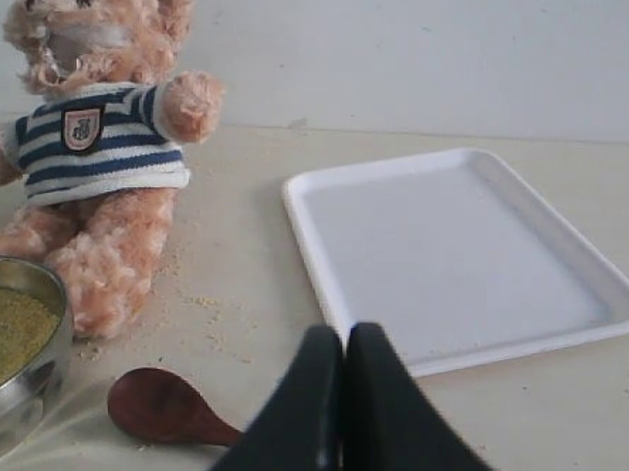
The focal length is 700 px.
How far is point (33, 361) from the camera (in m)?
0.330
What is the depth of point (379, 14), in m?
0.646
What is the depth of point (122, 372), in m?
0.415
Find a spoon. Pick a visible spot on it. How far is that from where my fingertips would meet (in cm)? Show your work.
Where the fingertips would meet: pixel (344, 373), depth ~ 12.0 cm
Spoon: pixel (156, 407), depth ~ 37.5 cm
Ahead = object depth - fingertip depth = 37.5 - 12.0 = 25.5 cm
Right of the fingertips ~ -10.1 cm
Down from the fingertips ~ 8.6 cm
Total distance = sqrt(ahead**2 + right**2 + down**2) = sqrt(25.5**2 + (-10.1)**2 + 8.6**2) = 28.7 cm
